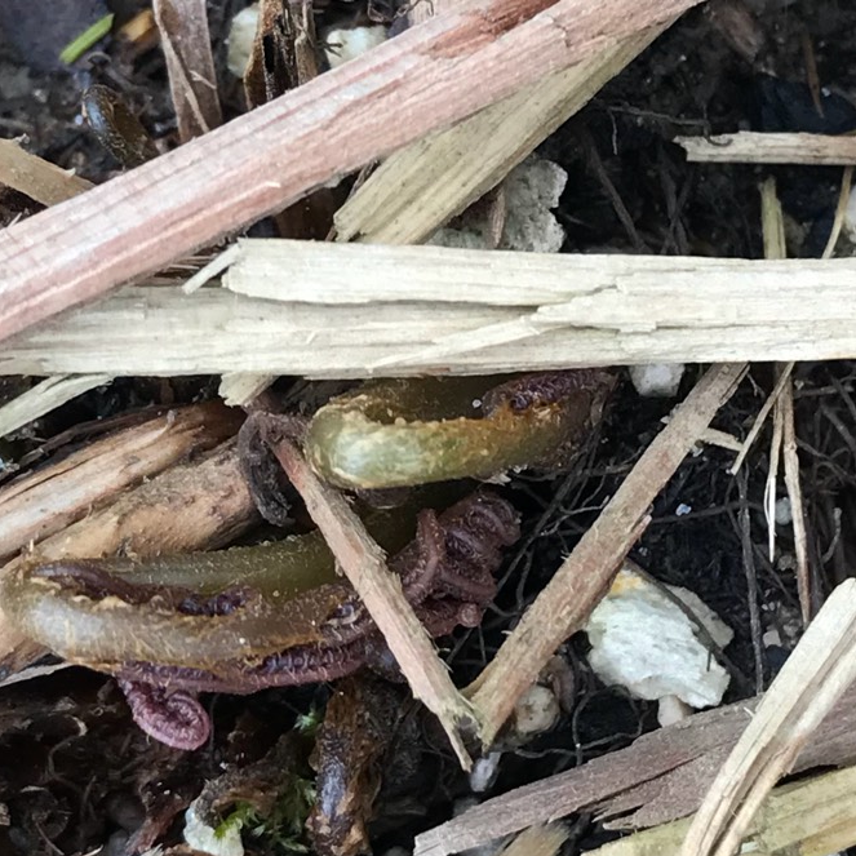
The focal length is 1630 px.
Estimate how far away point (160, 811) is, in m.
0.142
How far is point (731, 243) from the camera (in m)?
0.143
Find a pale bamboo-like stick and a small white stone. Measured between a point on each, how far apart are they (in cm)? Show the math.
Pale bamboo-like stick: at (595, 558), depth ≈ 13.4 cm
Small white stone: at (652, 644), depth ≈ 13.9 cm
Difference across the image ≈ 0.9 cm
Depth difference = 13.9 - 13.4 = 0.5 cm
Straight-line distance = √(difference across the image² + depth difference²) = √(0.9² + 0.5²) = 1.0 cm
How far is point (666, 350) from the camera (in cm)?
12.5
